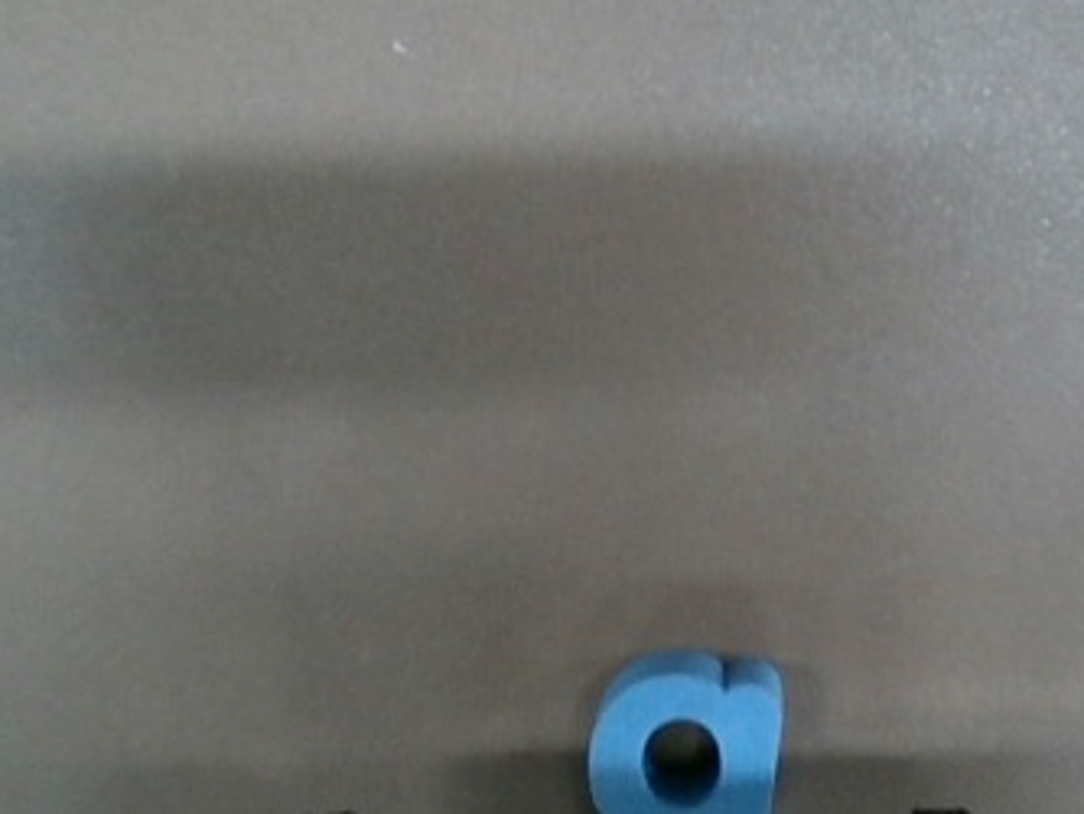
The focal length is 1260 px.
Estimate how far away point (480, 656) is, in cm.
16.3
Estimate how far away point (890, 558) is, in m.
0.159
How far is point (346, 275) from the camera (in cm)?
15.5
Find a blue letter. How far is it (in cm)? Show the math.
Position in the image: (685, 750)
Endpoints: (590, 774), (771, 794)
Span in pixels = sqrt((771 - 590)^2 + (794 - 774)^2) = 182 px
True span ≈ 2.3 cm
Distance = focal length * true span / span in pixels = 1260 * 2.3 / 182 = 15.9 cm
